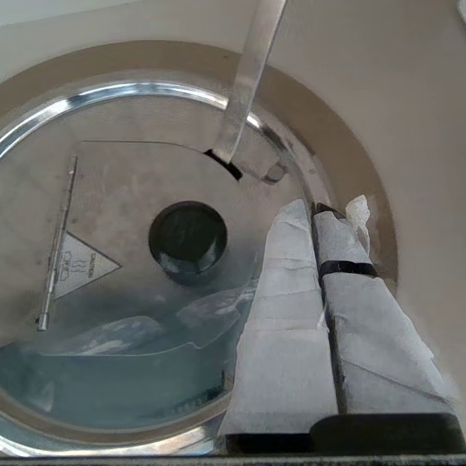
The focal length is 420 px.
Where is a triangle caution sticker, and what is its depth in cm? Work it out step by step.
Position in the image: (85, 264)
Opposite edges: (65, 294), (93, 248)
Size in pixels = √((93 − 65)² + (294 − 248)²) = 54 px
Physical size ≈ 3.0 cm
Distance = focal length × physical size ÷ size in pixels = 420 × 3.0 ÷ 54 = 23.3 cm
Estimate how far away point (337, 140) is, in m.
0.28
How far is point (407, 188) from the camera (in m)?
0.28
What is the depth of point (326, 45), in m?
0.31
